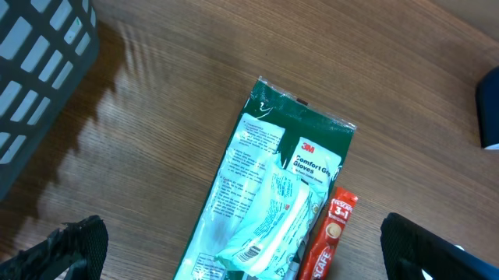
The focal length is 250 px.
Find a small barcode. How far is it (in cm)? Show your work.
Location: (253, 250)
Endpoints: (241, 259), (258, 247)
Size in pixels = √((258 - 241)² + (259 - 247)²) = 21 px
Actual size ≈ 2.0 cm
Depth = focal length × actual size / size in pixels = 250 × 2.0 / 21 = 23.8 cm
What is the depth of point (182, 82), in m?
0.294
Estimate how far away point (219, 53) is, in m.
0.308
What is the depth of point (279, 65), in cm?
32.1
